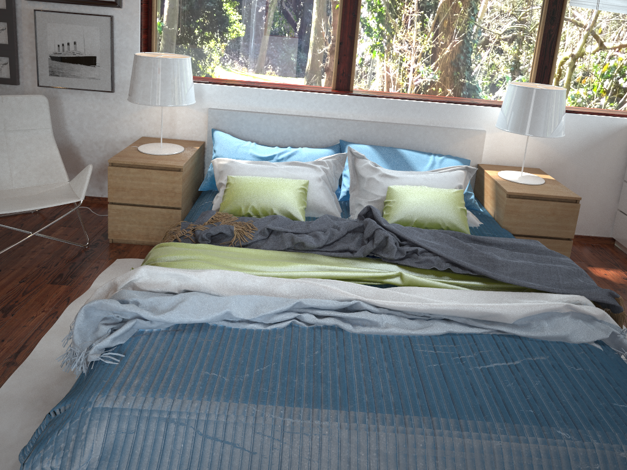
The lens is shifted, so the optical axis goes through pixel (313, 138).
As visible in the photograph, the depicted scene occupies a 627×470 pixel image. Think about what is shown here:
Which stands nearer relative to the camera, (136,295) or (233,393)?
(233,393)

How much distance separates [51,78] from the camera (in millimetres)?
3543

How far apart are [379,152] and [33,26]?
2.41 meters

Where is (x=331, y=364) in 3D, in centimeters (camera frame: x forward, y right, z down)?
(175, 6, 74)

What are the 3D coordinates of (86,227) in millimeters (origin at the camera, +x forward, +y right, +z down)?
(3347, -1421, 563)

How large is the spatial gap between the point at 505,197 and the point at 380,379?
1.71 m

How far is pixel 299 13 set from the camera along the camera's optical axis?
11.8ft

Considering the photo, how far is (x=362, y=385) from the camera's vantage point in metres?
1.66

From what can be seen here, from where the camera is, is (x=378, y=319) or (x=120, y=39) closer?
(x=378, y=319)

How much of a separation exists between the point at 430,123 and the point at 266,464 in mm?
2565

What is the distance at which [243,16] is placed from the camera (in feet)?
11.8

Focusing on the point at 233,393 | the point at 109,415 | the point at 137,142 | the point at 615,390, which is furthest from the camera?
the point at 137,142

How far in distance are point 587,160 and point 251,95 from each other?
2.34 metres

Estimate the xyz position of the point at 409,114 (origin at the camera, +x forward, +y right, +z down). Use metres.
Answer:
(3.60, 0.65, -0.16)

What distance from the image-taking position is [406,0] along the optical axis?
11.7ft

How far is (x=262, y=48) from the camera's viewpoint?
3656 millimetres

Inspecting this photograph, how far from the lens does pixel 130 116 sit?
3.63 meters

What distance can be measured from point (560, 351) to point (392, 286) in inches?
26.7

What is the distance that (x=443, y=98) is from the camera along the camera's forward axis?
3.71 metres

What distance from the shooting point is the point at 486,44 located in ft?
11.9

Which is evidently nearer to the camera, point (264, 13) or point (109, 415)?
point (109, 415)

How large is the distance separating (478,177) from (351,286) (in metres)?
1.77

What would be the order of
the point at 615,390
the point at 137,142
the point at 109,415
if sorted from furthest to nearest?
the point at 137,142, the point at 615,390, the point at 109,415
